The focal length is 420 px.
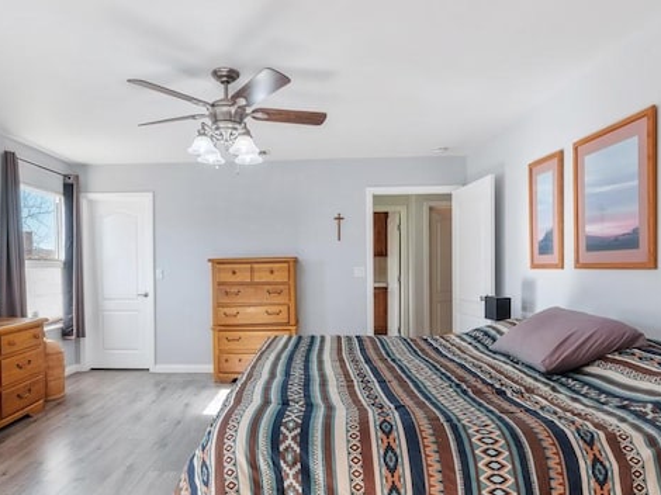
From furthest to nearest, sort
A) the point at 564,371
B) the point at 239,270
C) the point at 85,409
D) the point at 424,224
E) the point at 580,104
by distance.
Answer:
the point at 424,224
the point at 239,270
the point at 85,409
the point at 580,104
the point at 564,371

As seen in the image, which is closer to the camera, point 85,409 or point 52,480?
point 52,480

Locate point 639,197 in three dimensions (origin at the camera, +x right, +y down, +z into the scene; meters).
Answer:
(1.56, -0.25, 2.34)

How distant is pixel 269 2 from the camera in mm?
1881

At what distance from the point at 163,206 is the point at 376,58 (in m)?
3.21

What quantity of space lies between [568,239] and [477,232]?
3.83ft

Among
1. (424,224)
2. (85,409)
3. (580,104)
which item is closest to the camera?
(580,104)

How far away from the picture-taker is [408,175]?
492 centimetres

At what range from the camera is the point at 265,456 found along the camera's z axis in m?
1.30

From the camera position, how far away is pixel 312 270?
15.8ft

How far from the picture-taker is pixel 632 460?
1.34 metres

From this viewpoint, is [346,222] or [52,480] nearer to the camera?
[52,480]

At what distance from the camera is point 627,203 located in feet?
7.96

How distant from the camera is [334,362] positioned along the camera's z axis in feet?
7.56

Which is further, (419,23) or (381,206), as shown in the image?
(381,206)

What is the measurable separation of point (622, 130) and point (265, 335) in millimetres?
3287

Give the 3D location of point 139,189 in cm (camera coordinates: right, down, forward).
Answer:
(-225, -68, 472)

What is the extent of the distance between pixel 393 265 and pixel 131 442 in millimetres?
4591

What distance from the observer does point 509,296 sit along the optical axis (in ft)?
12.5

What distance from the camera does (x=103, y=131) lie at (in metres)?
3.51

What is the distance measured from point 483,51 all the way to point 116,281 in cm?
438

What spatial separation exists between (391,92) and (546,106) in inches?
45.8

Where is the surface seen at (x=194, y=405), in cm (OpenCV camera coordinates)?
(-121, 141, 358)
